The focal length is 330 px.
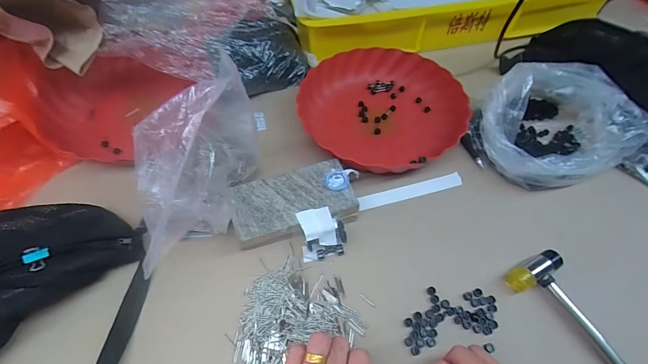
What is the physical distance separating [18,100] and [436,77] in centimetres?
60.6

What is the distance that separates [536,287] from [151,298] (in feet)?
1.427

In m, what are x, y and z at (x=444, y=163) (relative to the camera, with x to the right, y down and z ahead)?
(0.172, -0.027, 0.472)

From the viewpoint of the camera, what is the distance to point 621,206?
512 mm

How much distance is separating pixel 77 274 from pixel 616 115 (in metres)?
0.684

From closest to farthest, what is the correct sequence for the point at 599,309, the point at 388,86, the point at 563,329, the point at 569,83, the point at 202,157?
the point at 202,157, the point at 563,329, the point at 569,83, the point at 388,86, the point at 599,309

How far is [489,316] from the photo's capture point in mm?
355

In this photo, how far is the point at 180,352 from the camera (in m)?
0.338

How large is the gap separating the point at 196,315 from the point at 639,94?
669 mm

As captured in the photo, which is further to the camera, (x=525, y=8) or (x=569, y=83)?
(x=525, y=8)

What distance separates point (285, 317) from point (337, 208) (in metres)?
0.134

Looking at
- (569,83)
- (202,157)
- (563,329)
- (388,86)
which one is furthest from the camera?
(388,86)

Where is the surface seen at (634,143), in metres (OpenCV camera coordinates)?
(0.394, -0.048, 0.419)

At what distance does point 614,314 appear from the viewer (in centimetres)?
65.8

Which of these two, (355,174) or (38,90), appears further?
(38,90)

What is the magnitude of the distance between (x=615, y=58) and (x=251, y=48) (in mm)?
569

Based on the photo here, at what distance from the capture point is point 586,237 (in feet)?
2.025

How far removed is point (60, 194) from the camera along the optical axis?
0.464 m

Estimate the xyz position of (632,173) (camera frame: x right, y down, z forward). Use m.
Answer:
(0.428, -0.012, 0.457)

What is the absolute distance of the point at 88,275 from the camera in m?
0.364

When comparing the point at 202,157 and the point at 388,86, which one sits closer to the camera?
the point at 202,157

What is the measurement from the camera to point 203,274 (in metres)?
0.385

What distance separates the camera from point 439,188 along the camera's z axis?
46.0 centimetres
